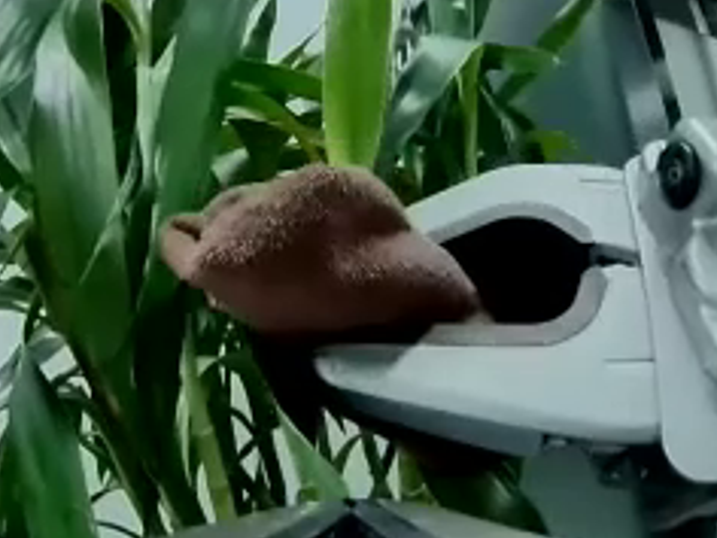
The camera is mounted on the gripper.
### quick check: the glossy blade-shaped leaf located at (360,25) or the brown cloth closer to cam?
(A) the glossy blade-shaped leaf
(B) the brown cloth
B

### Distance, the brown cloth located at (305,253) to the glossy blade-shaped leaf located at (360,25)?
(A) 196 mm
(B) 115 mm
B

